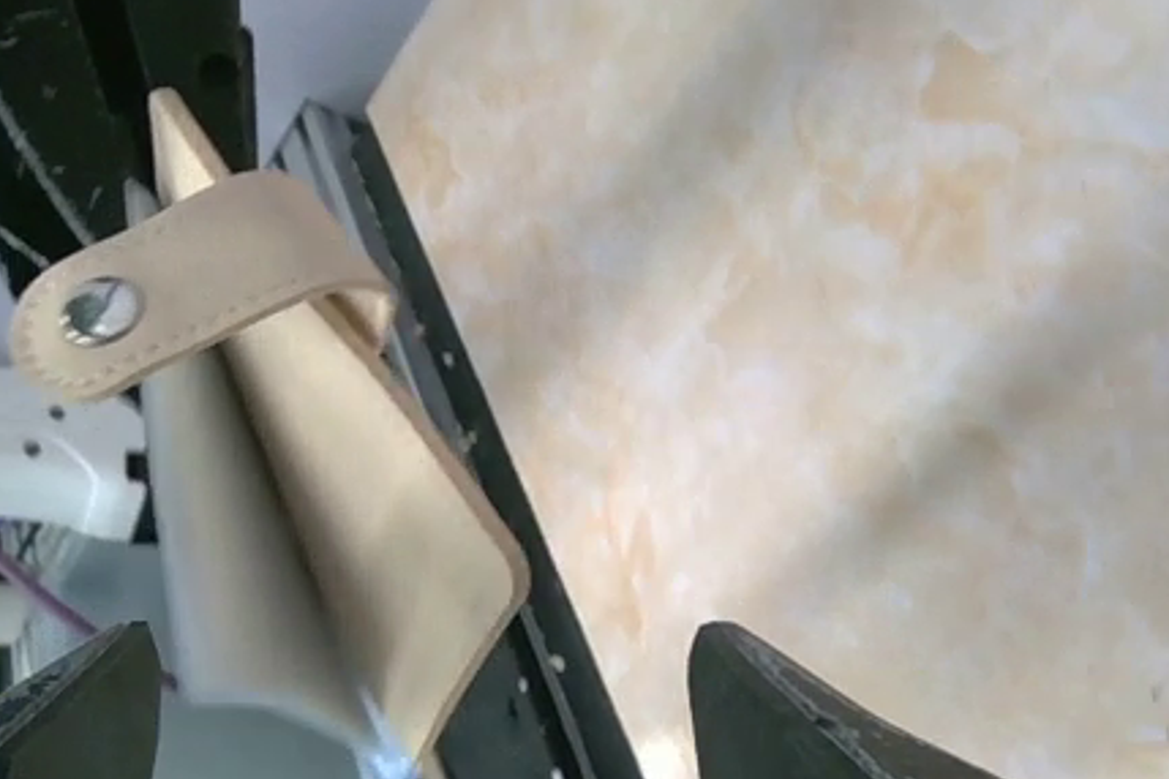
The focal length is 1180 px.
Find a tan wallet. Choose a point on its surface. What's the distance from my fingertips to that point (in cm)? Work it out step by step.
Where the fingertips would meet: at (424, 645), depth ≈ 14.9 cm
Tan wallet: at (249, 276), depth ≈ 14.8 cm
Ahead = object depth − fingertip depth = 14.8 − 14.9 = -0.1 cm
Right of the fingertips ≈ -2.2 cm
Down from the fingertips ≈ -4.6 cm
Total distance = √(ahead² + right² + down²) = √((-0.1)² + (-2.2)² + (-4.6)²) = 5.1 cm
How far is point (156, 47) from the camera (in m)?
0.20
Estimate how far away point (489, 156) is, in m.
0.60
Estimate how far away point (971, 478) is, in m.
0.36
